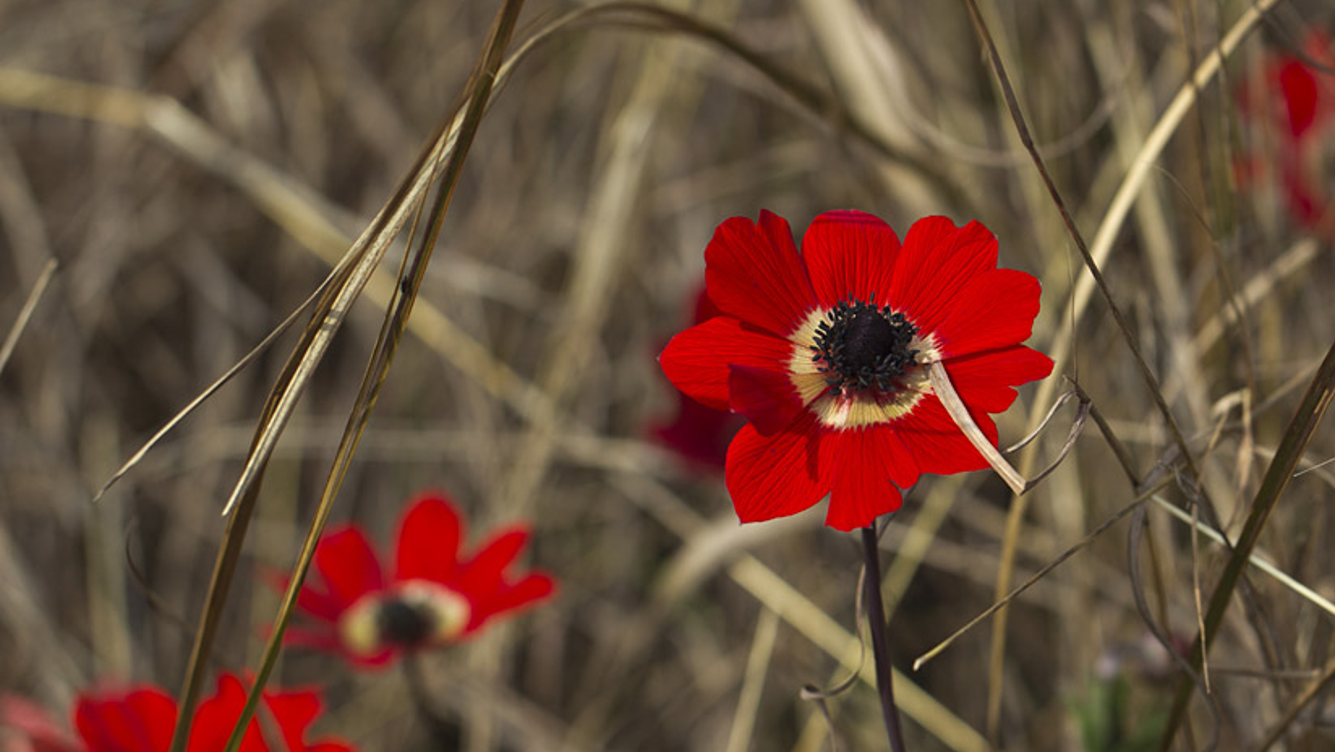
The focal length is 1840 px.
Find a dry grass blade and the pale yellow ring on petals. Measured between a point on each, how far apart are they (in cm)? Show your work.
Dry grass blade: pixel (1262, 511), depth ~ 23.8 cm
Pale yellow ring on petals: pixel (844, 401), depth ~ 24.9 cm
Offset across the image ~ 5.6 cm
Depth offset = 24.9 - 23.8 = 1.1 cm
Total distance = sqrt(offset across the image**2 + depth offset**2) = sqrt(5.6**2 + 1.1**2) = 5.7 cm
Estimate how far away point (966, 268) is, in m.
0.243
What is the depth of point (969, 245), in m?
0.240
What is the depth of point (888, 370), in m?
0.250
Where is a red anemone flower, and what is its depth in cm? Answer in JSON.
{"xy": [854, 355], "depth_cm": 24.8}
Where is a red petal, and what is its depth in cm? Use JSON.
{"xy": [716, 357], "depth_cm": 24.4}
